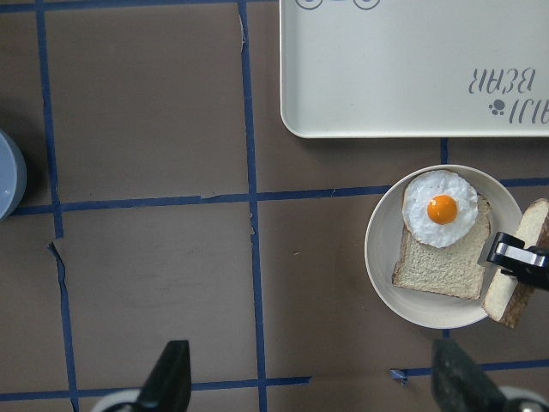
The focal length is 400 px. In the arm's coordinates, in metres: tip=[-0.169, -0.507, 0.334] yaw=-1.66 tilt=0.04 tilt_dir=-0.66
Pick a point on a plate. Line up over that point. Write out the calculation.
Plate: pixel (425, 309)
Where the gripper would land: (280, 234)
Error right in the picture ≈ 0.181 m
Error up in the picture ≈ -0.096 m
Picture right, in the arm's axes = (cos(yaw), sin(yaw)) = (cos(-1.66), sin(-1.66)) = (-0.089, -0.996)
Picture up, in the arm's axes = (-sin(yaw), cos(yaw)) = (0.996, -0.089)
Move = error right * picture right + error up * picture up = 0.181 * (-0.089, -0.996) + (-0.096) * (0.996, -0.089) = (-0.112, -0.172) m
New position = tip + move = (-0.169, -0.507) + (-0.112, -0.172) = (-0.281, -0.679) m
Length of the move = sqrt((-0.112)^2 + (-0.172)^2) = 0.205 m
Lined up to begin with (within 0.02 m)? 0.205 >= 0.02, so no
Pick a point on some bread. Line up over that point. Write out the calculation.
Bread: pixel (508, 296)
Where the gripper would land: (280, 234)
Error right in the picture ≈ 0.201 m
Error up in the picture ≈ -0.039 m
Picture right, in the arm's axes = (cos(yaw), sin(yaw)) = (cos(-1.66), sin(-1.66)) = (-0.089, -0.996)
Picture up, in the arm's axes = (-sin(yaw), cos(yaw)) = (0.996, -0.089)
Move = error right * picture right + error up * picture up = 0.201 * (-0.089, -0.996) + (-0.039) * (0.996, -0.089) = (-0.057, -0.197) m
New position = tip + move = (-0.169, -0.507) + (-0.057, -0.197) = (-0.226, -0.704) m
Length of the move = sqrt((-0.057)^2 + (-0.197)^2) = 0.205 m
Lined up to begin with (within 0.02 m)? 0.205 >= 0.02, so no
